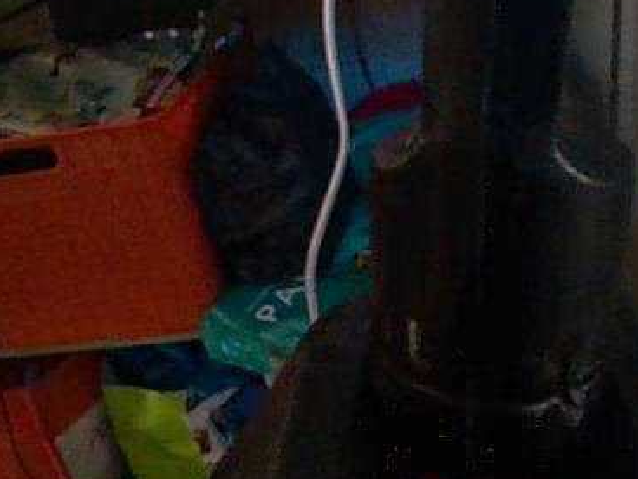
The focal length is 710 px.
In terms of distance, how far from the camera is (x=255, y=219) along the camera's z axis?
1.962 feet

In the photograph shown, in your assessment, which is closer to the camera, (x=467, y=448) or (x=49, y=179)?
(x=467, y=448)

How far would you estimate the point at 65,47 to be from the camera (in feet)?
2.396

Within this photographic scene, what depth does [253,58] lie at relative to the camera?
0.675 m

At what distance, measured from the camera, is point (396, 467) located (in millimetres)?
67

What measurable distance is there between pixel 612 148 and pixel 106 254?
578mm

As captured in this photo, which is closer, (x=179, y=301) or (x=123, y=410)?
(x=179, y=301)

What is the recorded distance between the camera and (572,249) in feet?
0.181

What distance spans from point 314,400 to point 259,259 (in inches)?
21.98

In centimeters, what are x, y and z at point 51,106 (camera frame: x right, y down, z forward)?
(-23.2, -11.6, 65.2)

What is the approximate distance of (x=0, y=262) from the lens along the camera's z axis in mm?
616

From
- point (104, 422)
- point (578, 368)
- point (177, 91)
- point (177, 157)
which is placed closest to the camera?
point (578, 368)

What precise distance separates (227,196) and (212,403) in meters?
0.250

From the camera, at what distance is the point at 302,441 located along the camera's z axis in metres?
0.061

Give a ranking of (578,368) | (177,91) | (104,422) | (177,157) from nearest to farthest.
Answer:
(578,368)
(177,157)
(177,91)
(104,422)

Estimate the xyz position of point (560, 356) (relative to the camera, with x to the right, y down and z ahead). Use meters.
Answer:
(0.021, 0.010, 0.058)

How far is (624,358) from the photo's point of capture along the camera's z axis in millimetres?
64

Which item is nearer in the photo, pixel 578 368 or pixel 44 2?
pixel 578 368

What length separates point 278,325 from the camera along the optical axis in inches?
23.15

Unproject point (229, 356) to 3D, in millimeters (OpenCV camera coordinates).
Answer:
(-75, 100, 604)

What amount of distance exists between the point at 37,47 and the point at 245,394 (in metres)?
0.408

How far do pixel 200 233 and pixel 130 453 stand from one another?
31.2 centimetres
